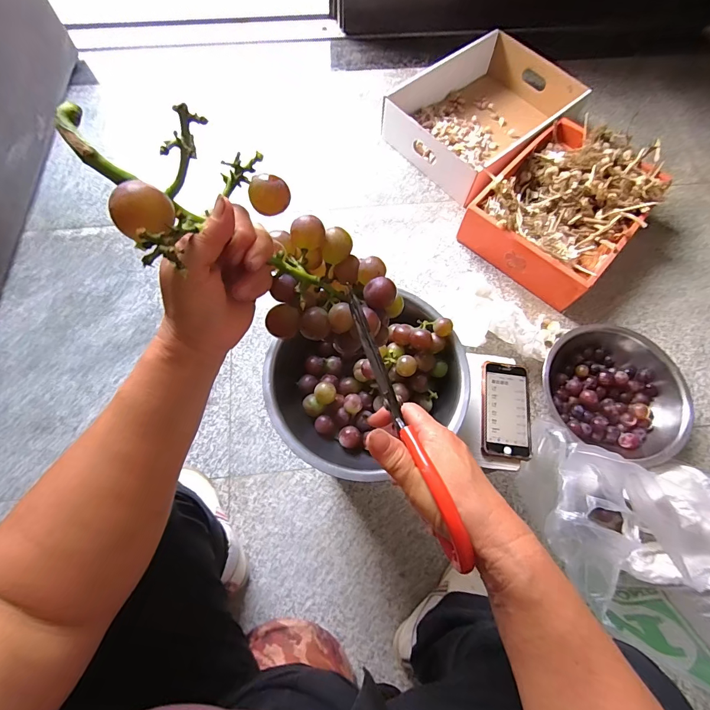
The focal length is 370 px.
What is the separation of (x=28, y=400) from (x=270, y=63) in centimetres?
109.8

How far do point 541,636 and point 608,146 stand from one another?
100.2cm

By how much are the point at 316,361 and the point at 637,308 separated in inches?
29.78

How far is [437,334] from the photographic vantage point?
491 mm

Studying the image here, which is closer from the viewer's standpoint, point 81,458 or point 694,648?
point 81,458

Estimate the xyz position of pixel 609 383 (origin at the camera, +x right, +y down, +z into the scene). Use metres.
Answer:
(0.497, 0.056, 0.718)

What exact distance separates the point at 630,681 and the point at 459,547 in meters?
0.103

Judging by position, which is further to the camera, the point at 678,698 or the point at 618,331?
the point at 618,331

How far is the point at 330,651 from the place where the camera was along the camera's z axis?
562 mm

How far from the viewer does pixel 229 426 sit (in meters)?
0.721

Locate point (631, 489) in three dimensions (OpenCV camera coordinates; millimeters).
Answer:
(358, 174, 477)

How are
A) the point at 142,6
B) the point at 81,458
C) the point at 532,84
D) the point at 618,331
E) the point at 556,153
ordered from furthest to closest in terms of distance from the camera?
the point at 142,6, the point at 532,84, the point at 556,153, the point at 618,331, the point at 81,458

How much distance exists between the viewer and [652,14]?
1123 mm

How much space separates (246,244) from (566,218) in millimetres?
845

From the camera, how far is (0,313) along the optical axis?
815 millimetres

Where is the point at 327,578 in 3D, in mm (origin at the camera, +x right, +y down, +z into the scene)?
(-47, 380, 624)

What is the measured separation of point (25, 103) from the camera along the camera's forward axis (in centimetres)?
87.3

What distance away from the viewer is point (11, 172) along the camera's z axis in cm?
83.4

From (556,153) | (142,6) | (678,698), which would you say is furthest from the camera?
(142,6)

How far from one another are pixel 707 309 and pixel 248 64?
136.9 cm

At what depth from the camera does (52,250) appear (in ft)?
2.841

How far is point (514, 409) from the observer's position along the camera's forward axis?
532 millimetres
